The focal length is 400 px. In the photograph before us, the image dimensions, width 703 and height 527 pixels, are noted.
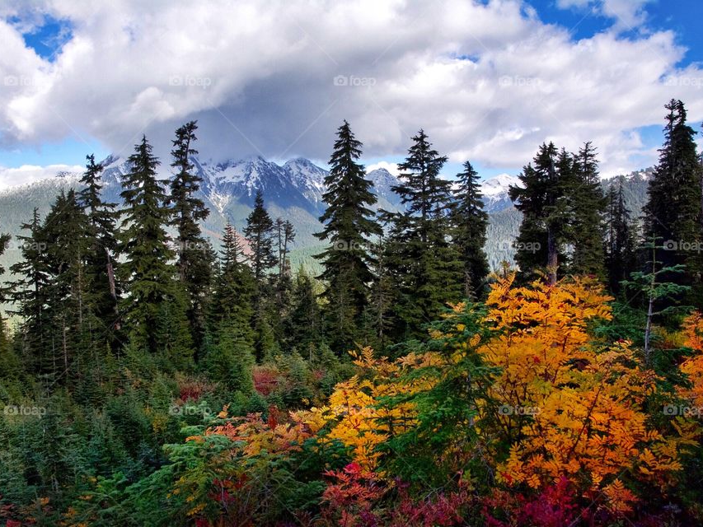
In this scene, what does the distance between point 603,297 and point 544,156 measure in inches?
788

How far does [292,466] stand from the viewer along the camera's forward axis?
242 inches

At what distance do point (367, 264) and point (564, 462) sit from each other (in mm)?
18717

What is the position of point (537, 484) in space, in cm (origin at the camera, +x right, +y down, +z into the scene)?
(221, 264, 486)

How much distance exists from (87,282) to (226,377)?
13.0m

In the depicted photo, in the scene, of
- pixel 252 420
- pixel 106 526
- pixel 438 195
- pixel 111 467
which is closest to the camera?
pixel 106 526

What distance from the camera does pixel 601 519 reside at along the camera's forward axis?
4873mm

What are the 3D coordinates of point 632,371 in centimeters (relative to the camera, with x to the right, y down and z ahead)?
(381, 147, 558)

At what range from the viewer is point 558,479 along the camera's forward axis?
15.6ft

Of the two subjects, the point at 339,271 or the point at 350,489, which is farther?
the point at 339,271

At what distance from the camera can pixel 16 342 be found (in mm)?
31227

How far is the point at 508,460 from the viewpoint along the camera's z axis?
17.0 feet

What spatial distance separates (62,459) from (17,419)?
20.1 feet

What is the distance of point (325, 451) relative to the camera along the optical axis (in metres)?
6.35

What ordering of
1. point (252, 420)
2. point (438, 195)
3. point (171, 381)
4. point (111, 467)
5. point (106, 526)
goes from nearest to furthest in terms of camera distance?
point (106, 526) → point (252, 420) → point (111, 467) → point (171, 381) → point (438, 195)

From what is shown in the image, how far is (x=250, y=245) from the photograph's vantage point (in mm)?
38634

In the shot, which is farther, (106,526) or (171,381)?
(171,381)

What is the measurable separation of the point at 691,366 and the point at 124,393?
16804mm

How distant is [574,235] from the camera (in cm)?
2257

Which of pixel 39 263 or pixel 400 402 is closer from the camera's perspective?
pixel 400 402

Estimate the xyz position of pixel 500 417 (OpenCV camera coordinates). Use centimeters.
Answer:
(215, 224, 589)

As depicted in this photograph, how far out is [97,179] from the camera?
26.4 m

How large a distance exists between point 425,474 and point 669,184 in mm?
34551
